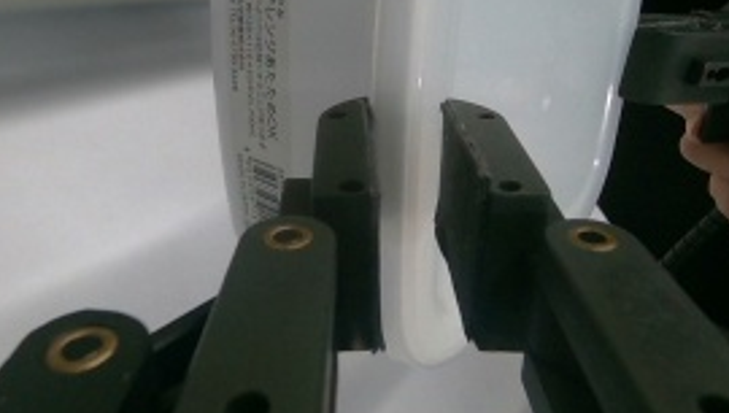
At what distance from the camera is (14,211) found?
218 mm

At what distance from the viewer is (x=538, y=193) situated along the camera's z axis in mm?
81

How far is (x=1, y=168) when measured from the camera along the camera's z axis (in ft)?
0.723

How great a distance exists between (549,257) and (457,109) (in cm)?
4.3

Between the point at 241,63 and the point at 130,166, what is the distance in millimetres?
120

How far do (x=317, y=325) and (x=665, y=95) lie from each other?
0.178 meters

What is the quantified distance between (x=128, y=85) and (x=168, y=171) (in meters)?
0.046

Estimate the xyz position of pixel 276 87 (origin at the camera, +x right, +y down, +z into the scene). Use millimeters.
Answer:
(-23, -32, 155)

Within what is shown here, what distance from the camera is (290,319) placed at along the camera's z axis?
0.062 metres

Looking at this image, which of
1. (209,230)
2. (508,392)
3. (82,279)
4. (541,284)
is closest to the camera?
(541,284)

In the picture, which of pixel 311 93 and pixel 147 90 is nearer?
pixel 311 93

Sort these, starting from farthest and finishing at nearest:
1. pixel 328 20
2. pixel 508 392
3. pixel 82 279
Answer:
1. pixel 508 392
2. pixel 82 279
3. pixel 328 20

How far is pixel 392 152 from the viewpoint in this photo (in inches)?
4.59

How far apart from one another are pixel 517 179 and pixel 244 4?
0.102 m

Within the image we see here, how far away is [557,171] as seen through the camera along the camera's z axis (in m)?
0.201

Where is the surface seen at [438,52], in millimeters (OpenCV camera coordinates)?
(15, -30, 114)

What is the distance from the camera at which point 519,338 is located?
0.089 m

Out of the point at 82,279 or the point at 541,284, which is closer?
the point at 541,284

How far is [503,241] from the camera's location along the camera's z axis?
0.273ft

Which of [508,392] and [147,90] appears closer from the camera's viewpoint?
[147,90]

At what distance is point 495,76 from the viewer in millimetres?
169

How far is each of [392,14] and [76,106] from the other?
0.623 ft

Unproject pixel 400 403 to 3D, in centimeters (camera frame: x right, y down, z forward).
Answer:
(1.8, 9.8, 30.1)
